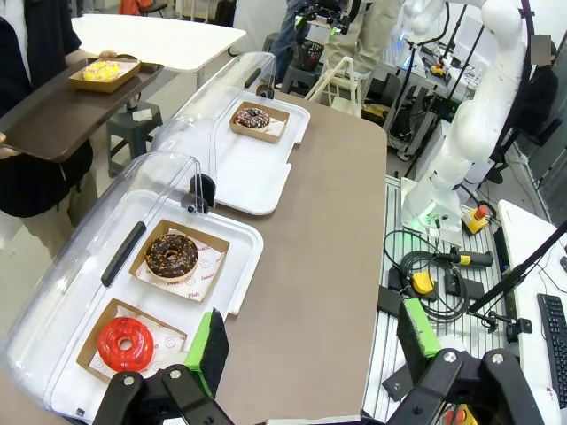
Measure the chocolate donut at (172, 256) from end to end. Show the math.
Physical size ≈ 9.4 cm
Edge pixels: (145, 257), (198, 257)
Apparent size = 198 - 145 = 53 px
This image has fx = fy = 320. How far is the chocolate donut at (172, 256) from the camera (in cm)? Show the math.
Distance = focal length * physical size / apparent size = 320 * 9.4 / 53 = 56.8 cm
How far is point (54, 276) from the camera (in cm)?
32.1
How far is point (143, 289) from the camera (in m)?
0.51
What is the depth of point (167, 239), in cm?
55.9
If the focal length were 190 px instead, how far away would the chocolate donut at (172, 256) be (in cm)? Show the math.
Distance = focal length * physical size / apparent size = 190 * 9.4 / 53 = 33.7 cm
